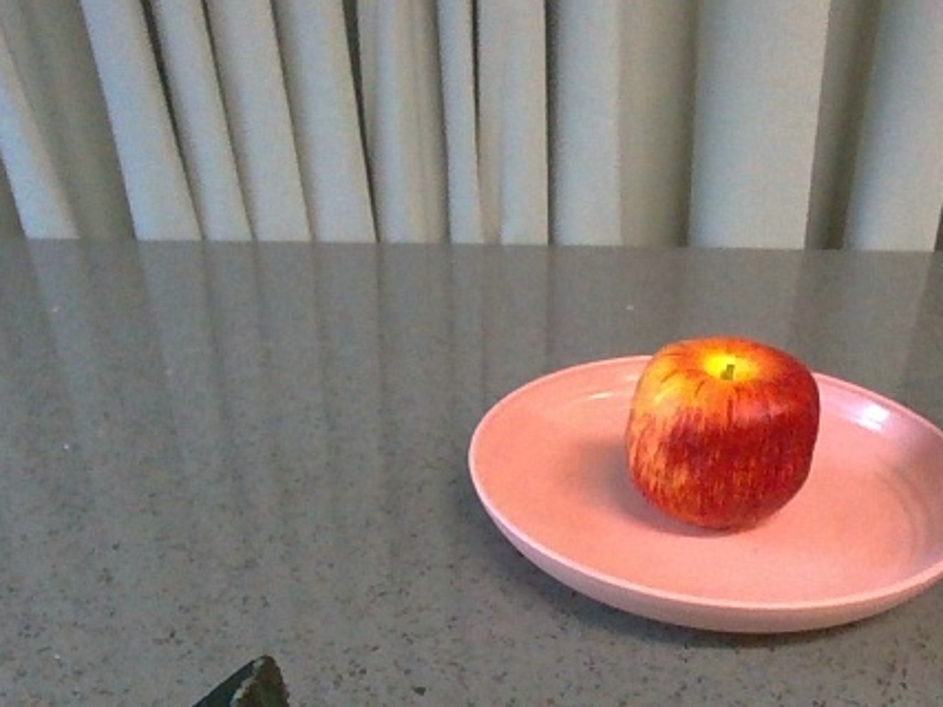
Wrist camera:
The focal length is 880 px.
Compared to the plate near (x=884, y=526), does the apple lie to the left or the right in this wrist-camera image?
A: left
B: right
A
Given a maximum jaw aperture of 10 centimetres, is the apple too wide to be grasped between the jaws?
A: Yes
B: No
B
